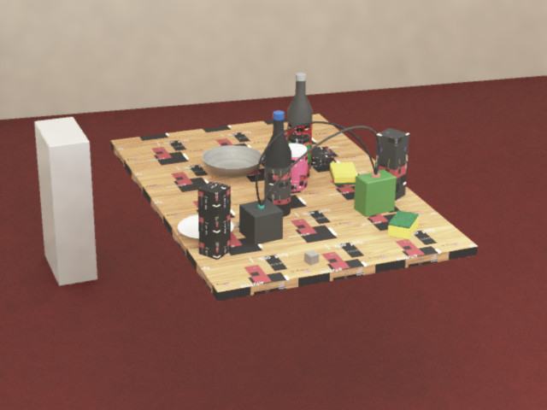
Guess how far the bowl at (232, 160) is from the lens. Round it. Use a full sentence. Judging by eye, the bowl at (232, 160) is 3.7 m from the camera.
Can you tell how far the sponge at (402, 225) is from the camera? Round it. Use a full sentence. Looking through the camera, the sponge at (402, 225) is about 3.2 m away.
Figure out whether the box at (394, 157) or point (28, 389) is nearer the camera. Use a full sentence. Depth-wise, of point (28, 389) and the box at (394, 157), the nearer is the box at (394, 157).
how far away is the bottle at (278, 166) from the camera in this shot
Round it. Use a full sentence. In camera coordinates, the bottle at (278, 166) has a depth of 3.3 m.
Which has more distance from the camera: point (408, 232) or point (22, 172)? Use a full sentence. Of point (22, 172) and point (408, 232), the more distant from the viewpoint is point (22, 172).
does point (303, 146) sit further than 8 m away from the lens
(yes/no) no
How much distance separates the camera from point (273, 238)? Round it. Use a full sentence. In this image, the depth of point (273, 238) is roughly 3.2 m.
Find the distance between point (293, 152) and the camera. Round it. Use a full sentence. The z-distance from the camera to point (293, 152) is 3.5 m.
